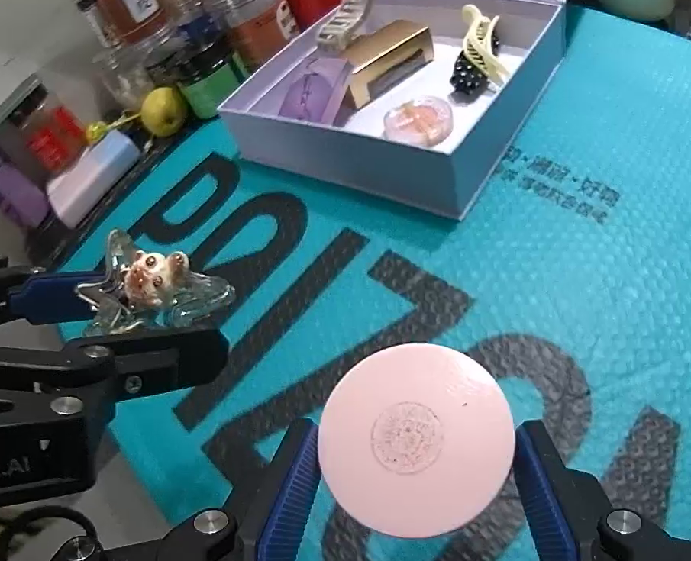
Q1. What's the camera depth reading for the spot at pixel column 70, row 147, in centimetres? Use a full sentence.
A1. Along the camera's viewing axis, the spot at pixel column 70, row 147 is 48.6 cm out.

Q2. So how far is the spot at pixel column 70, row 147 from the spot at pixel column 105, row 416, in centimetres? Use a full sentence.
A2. distance from the spot at pixel column 70, row 147 to the spot at pixel column 105, row 416 is roughly 52.0 cm

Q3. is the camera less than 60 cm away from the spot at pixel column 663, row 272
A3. yes

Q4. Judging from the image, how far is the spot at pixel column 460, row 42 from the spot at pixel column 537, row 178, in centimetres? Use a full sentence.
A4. Between the spot at pixel column 460, row 42 and the spot at pixel column 537, row 178, the distance is 20.6 cm.

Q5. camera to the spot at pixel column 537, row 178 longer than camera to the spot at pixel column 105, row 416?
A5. yes

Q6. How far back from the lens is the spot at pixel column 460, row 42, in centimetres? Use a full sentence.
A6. The camera is separated from the spot at pixel column 460, row 42 by 41.5 cm.

